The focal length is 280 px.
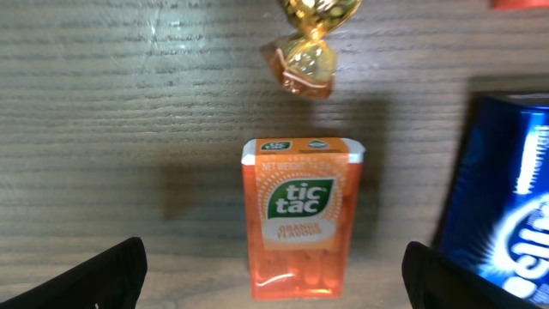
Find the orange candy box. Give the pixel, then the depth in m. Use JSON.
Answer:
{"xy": [305, 214], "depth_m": 0.091}

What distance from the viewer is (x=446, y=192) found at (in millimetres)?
110

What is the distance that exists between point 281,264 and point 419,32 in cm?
8.9

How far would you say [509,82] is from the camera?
9.3 centimetres

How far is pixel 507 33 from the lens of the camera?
0.087m

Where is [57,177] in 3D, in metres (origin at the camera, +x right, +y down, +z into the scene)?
(-0.076, 0.008, 0.098)

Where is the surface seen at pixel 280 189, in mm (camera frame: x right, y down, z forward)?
(4, 11, 87)

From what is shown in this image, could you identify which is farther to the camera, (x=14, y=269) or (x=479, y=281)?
(x=14, y=269)

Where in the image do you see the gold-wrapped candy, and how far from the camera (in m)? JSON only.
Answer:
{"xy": [305, 51], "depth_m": 0.082}

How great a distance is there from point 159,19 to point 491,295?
0.110m

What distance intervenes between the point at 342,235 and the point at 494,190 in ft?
0.169

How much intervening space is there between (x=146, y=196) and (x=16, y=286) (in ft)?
0.244

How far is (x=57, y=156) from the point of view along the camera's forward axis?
3.74 inches

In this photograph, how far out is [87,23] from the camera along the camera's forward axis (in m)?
0.079

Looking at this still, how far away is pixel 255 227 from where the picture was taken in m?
0.093

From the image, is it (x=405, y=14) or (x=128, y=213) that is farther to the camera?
(x=128, y=213)

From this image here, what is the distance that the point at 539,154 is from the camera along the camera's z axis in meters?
0.080

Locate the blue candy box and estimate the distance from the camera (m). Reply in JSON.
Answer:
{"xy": [506, 197], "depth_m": 0.087}

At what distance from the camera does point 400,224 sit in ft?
0.377
